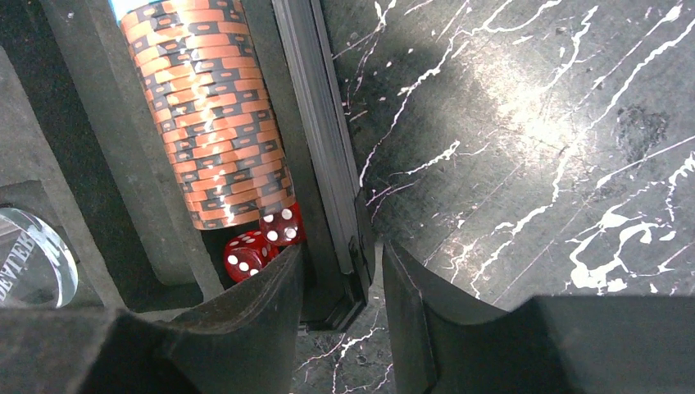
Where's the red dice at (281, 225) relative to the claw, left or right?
I'd say left.
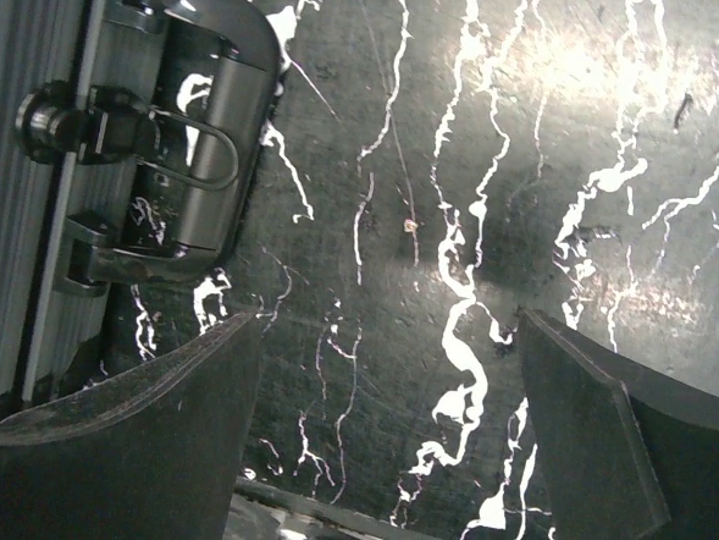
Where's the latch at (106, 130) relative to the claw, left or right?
I'd say left.
